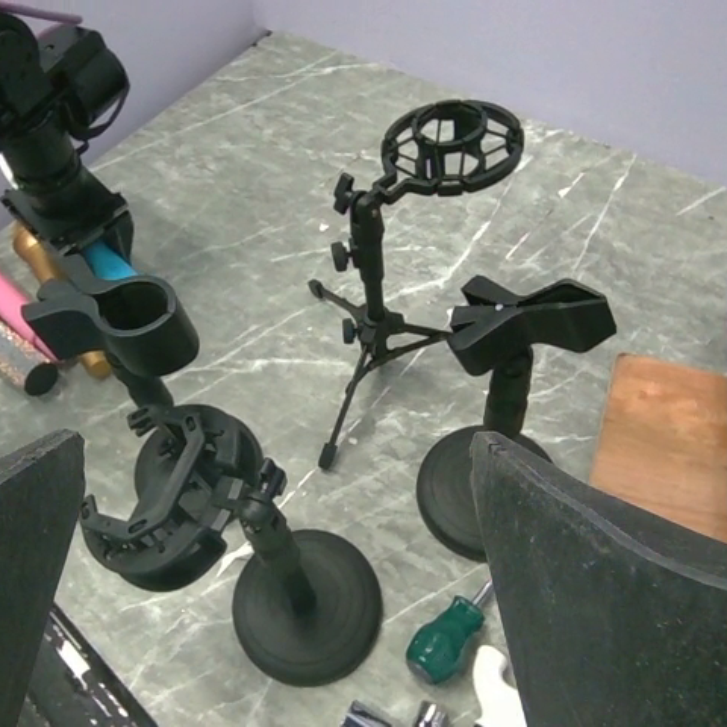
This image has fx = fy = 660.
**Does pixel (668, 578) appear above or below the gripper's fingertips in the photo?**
below

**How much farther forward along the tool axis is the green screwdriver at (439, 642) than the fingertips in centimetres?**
5.4

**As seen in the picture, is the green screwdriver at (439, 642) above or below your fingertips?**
below

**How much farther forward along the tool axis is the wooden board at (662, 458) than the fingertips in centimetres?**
18.2

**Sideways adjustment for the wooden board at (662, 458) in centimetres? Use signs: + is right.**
28.1

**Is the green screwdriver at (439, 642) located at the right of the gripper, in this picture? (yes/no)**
yes

